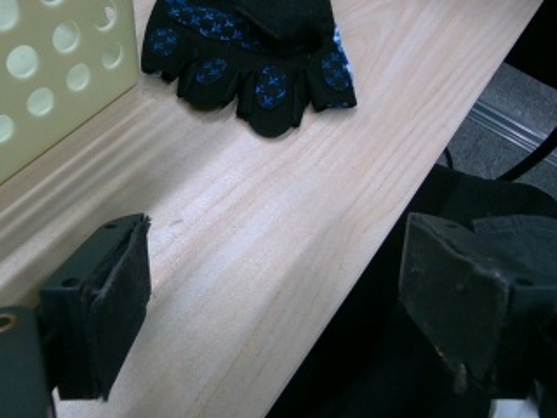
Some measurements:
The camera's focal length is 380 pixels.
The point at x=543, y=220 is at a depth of 256 mm.
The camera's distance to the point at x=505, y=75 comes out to 1369 mm.
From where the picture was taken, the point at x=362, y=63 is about 187 mm away.
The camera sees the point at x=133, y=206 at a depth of 125 mm.
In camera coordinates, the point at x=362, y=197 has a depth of 146 mm.
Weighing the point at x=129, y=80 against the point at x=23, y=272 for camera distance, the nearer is the point at x=23, y=272.
